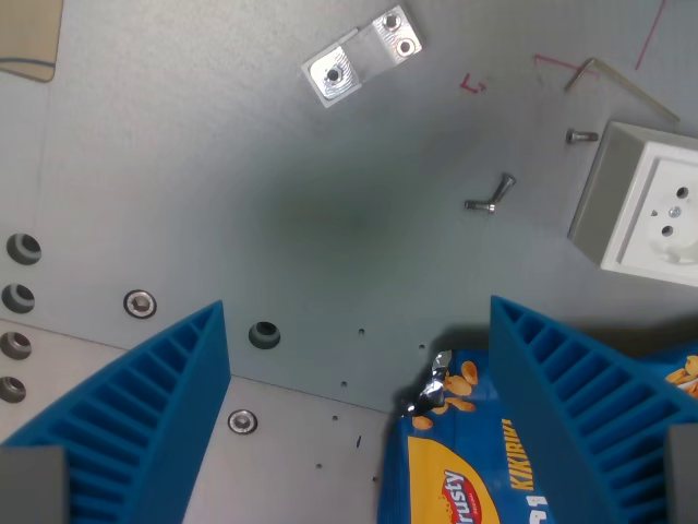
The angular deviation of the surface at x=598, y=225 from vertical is 1 degree.
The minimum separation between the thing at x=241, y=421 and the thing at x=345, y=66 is 0.19m.
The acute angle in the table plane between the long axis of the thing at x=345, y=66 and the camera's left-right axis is 32 degrees.
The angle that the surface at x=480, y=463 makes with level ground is 52 degrees.
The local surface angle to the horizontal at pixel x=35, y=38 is 0 degrees.
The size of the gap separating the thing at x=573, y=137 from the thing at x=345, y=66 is 0.09m.
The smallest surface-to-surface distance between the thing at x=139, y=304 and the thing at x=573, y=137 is 0.24m.
